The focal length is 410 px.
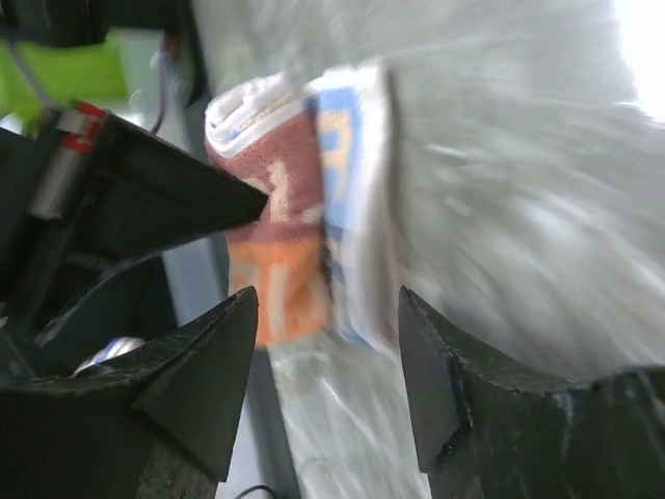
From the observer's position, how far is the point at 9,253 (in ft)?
0.50

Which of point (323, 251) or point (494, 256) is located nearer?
point (494, 256)

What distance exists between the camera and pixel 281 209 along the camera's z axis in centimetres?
19.7

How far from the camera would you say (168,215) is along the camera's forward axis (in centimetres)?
19.0

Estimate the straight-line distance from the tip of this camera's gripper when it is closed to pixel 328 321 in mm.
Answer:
81

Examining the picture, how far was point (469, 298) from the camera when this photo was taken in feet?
0.47

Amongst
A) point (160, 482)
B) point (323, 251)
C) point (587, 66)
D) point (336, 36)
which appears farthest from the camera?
point (323, 251)

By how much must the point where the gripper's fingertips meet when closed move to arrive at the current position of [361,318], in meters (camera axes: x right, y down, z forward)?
(0.015, 0.014, 0.039)

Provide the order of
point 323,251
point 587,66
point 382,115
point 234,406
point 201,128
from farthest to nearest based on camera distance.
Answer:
point 201,128 → point 323,251 → point 382,115 → point 234,406 → point 587,66

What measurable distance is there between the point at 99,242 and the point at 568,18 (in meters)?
0.19

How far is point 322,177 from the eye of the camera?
197mm

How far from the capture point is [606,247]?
9.9 centimetres

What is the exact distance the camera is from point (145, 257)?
188 mm

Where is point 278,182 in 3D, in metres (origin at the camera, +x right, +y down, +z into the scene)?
(-0.029, -0.031, 0.193)

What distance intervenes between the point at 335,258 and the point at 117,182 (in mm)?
103

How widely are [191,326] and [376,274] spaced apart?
0.10 meters

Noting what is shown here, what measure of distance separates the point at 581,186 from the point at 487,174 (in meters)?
0.03

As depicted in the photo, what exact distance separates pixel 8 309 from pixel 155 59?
20.95 inches

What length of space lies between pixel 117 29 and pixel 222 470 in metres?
0.41

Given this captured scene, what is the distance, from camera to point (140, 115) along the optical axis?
0.84m

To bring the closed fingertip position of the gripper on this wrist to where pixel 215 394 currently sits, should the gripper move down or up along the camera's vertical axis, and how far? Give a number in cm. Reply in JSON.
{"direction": "down", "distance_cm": 1.8}

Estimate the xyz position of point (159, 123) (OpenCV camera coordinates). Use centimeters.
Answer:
(-28.5, -19.5, 63.9)

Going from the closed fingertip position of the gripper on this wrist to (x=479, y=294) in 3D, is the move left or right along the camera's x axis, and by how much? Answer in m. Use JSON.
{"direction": "right", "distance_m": 0.052}

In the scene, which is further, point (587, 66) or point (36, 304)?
point (36, 304)

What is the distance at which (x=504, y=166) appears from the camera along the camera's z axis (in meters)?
0.12

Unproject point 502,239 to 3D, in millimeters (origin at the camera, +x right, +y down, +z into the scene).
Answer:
(50, -2, 126)

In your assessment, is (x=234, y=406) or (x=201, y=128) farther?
(x=201, y=128)
